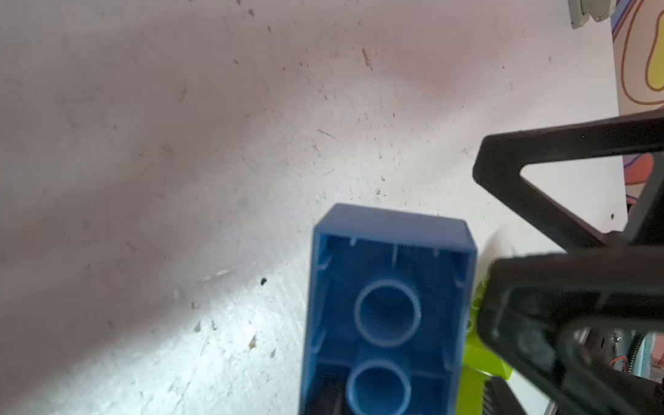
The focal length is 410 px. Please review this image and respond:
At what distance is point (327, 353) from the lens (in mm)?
90

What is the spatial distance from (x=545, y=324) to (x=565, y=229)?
74 mm

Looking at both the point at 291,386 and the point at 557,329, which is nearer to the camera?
the point at 557,329

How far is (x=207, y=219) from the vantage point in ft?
0.45

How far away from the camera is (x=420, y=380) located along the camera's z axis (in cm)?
8.8

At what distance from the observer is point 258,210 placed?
0.15 meters

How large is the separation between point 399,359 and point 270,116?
3.66 inches

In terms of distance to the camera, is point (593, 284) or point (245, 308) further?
point (245, 308)

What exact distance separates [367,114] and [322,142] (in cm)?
2.7

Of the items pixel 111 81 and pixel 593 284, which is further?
pixel 111 81

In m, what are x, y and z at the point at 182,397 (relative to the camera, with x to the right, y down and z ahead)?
(-0.042, 0.052, 0.138)

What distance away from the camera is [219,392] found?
14.4cm

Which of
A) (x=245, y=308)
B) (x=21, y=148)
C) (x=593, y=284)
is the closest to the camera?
(x=593, y=284)

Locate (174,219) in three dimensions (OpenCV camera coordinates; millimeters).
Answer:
(-44, 3, 131)

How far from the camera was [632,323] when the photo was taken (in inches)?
2.26

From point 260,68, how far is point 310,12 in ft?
0.10

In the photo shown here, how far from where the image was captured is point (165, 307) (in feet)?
0.43

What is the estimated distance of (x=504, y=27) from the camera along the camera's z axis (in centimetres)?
25.1

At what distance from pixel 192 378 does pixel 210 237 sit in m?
0.04

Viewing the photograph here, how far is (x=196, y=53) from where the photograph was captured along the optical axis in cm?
13.1

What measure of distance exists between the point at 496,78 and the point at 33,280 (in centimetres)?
24.1

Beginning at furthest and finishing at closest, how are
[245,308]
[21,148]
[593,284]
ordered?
[245,308] > [21,148] > [593,284]

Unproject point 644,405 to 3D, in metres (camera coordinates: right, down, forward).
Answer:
(0.052, 0.031, 0.062)
